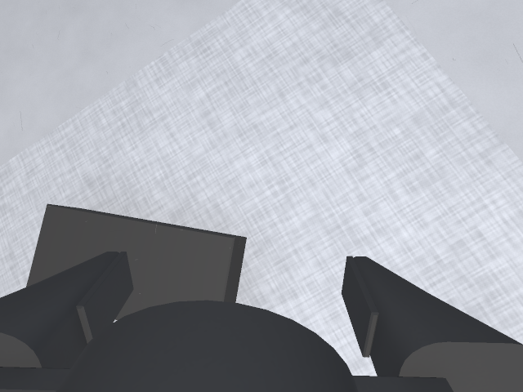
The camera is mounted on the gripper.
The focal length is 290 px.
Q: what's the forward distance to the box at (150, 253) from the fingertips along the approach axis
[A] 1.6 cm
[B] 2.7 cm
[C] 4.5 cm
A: [C] 4.5 cm
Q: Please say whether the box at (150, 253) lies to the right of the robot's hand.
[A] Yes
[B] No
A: [B] No
